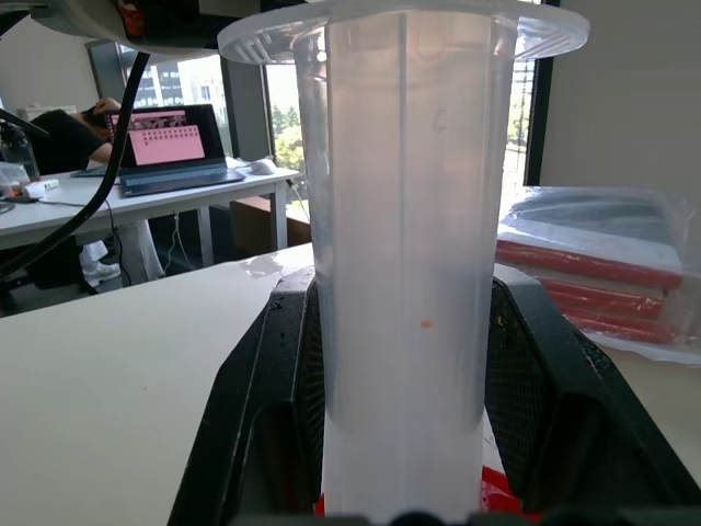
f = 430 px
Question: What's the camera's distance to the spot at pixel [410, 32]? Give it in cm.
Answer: 6.2 centimeters

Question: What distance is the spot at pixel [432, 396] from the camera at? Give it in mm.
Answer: 79 millimeters

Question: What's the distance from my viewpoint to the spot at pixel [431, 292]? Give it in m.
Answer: 0.073 meters

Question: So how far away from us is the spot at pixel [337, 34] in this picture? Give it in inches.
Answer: 2.6 inches

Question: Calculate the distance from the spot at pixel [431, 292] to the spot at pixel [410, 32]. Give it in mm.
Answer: 40 millimeters

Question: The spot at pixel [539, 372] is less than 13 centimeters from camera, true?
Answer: Yes

